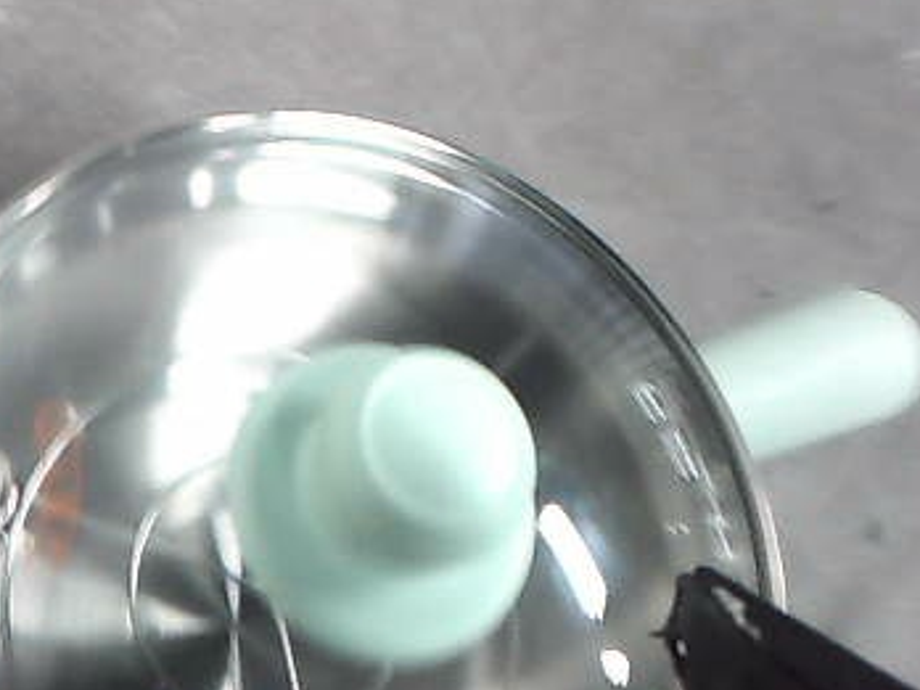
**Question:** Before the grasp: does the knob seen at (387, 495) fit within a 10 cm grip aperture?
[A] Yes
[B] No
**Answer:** [A] Yes

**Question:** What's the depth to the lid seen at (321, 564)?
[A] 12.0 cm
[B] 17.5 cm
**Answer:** [B] 17.5 cm

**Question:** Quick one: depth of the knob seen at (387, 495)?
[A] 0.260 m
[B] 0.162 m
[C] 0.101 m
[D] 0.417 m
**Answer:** [B] 0.162 m

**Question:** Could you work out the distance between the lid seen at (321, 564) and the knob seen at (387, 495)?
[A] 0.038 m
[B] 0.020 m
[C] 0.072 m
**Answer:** [B] 0.020 m

